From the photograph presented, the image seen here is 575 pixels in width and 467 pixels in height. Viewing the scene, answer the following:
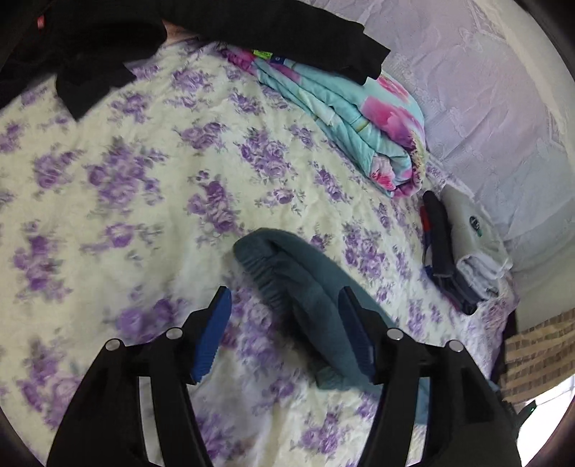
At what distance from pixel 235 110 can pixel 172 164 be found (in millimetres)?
120

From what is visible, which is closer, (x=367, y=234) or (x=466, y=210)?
(x=367, y=234)

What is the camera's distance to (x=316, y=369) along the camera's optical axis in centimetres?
15.6

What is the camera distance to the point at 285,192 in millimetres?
218

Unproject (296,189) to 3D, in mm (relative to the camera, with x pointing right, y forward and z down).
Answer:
(13, 230, -50)

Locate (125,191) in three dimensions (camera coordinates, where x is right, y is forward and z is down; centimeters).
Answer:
(-11.7, 13.0, -3.3)

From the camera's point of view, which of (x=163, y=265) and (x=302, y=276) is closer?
(x=163, y=265)

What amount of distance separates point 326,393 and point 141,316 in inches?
6.06

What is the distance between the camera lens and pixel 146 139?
0.15 m

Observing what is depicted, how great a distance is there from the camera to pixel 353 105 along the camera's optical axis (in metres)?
0.28

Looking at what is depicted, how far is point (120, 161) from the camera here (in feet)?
0.44

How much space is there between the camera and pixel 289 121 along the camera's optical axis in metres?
0.27

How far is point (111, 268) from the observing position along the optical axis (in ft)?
0.35

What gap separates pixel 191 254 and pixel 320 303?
9.5 cm

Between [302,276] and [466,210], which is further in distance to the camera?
[466,210]

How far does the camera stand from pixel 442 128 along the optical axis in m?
0.50

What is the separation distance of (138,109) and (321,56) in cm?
26.4

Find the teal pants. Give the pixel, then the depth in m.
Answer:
(306, 283), 0.151 m
